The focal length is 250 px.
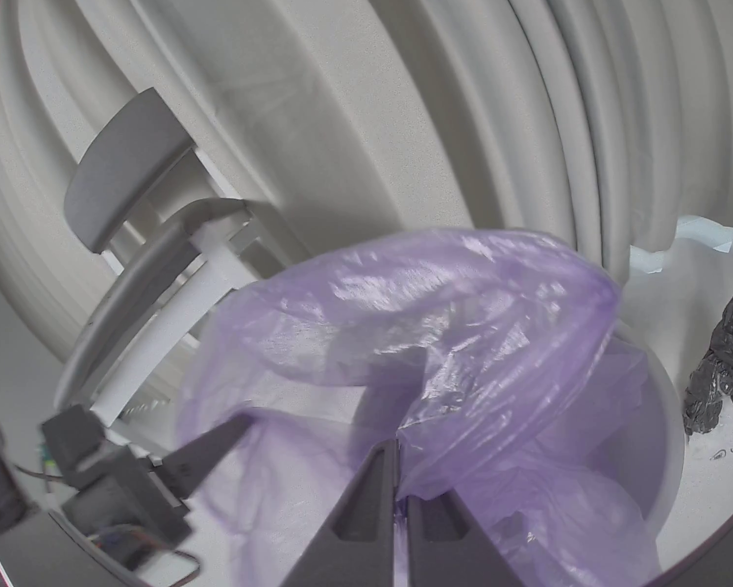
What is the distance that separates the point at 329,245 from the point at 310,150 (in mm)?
143

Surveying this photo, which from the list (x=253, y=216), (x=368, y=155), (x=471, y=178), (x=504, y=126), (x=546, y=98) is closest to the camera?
(x=546, y=98)

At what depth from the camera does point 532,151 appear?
254mm

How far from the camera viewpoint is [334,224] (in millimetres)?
386

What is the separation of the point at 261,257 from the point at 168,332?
380 millimetres

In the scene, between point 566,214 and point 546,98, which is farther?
point 566,214

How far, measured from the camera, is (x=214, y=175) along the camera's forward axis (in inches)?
19.64

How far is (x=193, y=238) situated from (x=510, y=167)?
1.281 ft

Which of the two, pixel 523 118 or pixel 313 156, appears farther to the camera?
pixel 313 156

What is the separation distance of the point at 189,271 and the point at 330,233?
209 millimetres

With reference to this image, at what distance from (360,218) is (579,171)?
0.323 meters

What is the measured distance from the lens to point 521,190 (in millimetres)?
308

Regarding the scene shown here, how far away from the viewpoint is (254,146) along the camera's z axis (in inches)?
11.94

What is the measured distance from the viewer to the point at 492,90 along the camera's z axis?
23.5 centimetres

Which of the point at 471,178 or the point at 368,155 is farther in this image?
the point at 368,155

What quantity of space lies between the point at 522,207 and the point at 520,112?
0.140m

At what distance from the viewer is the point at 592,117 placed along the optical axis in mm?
199

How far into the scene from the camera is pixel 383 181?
0.388 metres

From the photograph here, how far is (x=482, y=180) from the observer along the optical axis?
328 mm

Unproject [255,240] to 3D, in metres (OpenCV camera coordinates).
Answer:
(-0.264, -0.127, 0.582)

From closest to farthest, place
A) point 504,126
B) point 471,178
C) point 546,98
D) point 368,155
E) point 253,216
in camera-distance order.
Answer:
point 546,98, point 504,126, point 471,178, point 368,155, point 253,216

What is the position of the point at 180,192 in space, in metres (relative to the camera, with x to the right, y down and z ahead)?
(-0.454, -0.248, 0.525)

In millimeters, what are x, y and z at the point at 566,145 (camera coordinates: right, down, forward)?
(240, -190, 232)
